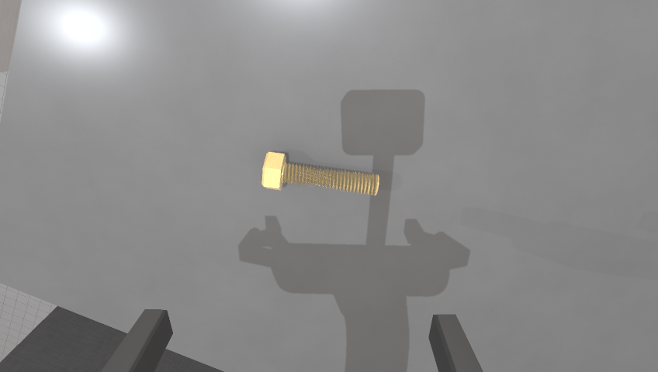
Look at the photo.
So is the bolt at 293,174 further from the camera than 57 cm, would you say? Return a boolean.
Answer:
false
So is the surface at 173,363 further from the camera than 80 cm, would you say? Return a boolean.
Answer:
false
So is the surface at 347,291 further from the camera than 40 cm, would you say? Return a boolean.
Answer:
false
So is the surface at 233,139 further from the camera than 15 cm, would you say? Return a boolean.
Answer:
true
So is the surface at 182,22 further from the camera than 50 cm, would you say? Return a boolean.
Answer:
false
